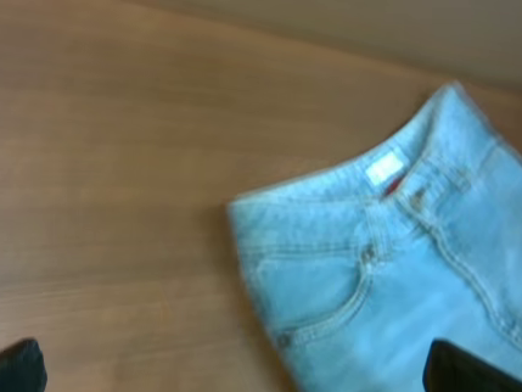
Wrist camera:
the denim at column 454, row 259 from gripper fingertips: 32 centimeters.
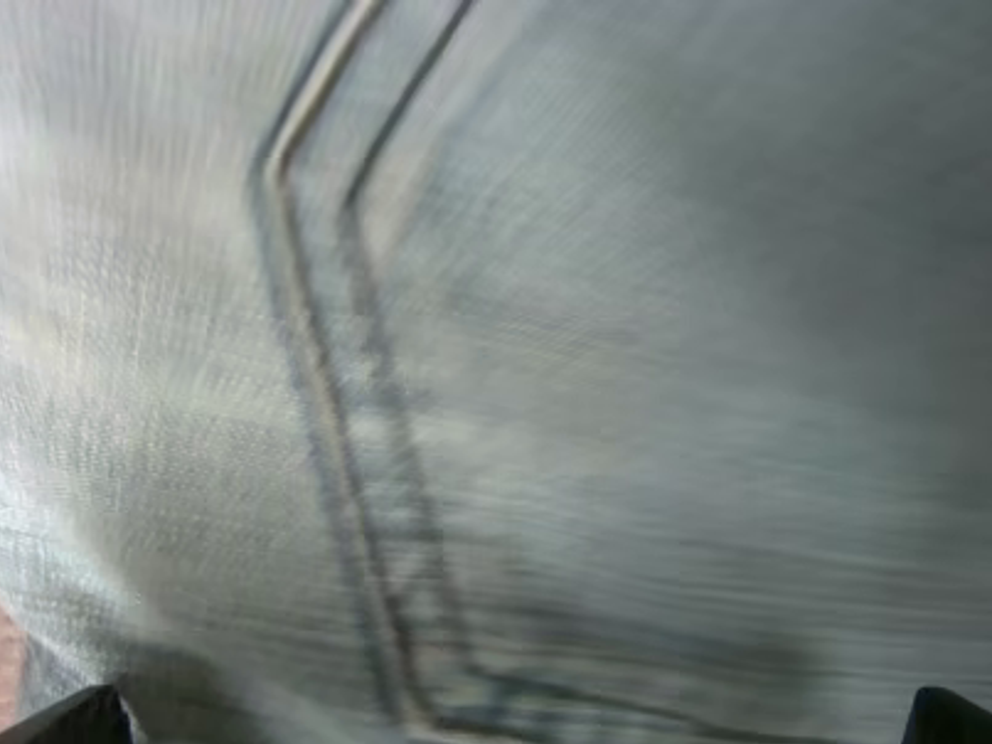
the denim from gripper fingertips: 5 centimeters.
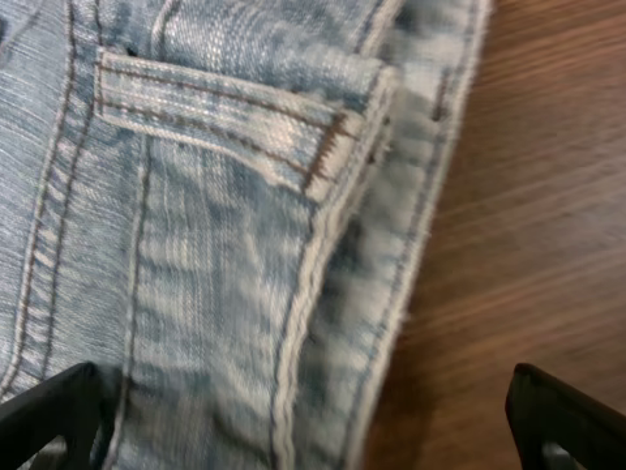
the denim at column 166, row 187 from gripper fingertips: 6 centimeters.
